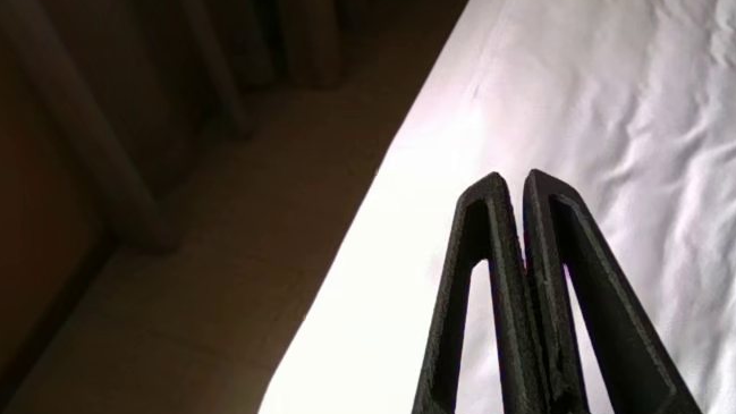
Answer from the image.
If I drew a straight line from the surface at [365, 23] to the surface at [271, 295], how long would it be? 74.8 centimetres
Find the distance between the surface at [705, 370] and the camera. 57.7 centimetres
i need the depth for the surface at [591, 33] 83.2 centimetres
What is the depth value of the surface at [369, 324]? 63.1 centimetres
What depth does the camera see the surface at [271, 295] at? 134.0 centimetres
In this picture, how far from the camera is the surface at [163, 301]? 135.8 centimetres
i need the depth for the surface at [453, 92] 79.7 centimetres
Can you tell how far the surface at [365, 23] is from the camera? 175.6 centimetres
